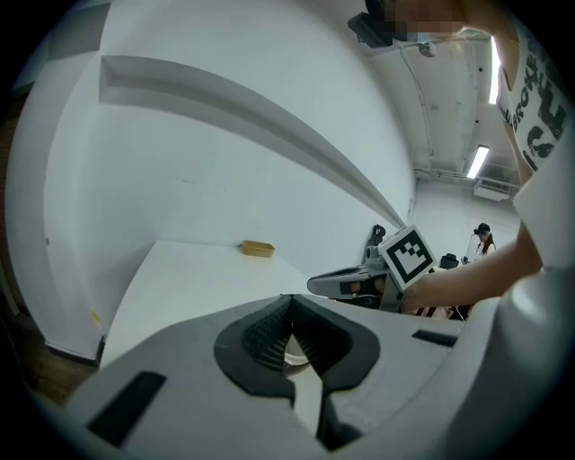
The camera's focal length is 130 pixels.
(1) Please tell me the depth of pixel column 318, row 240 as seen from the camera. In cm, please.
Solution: Somewhere near 115.8 cm.
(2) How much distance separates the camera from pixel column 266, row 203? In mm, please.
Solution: I'd estimate 795 mm.
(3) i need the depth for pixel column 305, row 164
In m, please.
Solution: Somewhere near 0.910 m.
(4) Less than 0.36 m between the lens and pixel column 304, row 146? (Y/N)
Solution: N
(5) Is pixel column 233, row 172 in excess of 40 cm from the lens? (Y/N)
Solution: Y
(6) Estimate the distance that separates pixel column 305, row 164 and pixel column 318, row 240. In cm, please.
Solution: It comes to 62.5 cm.
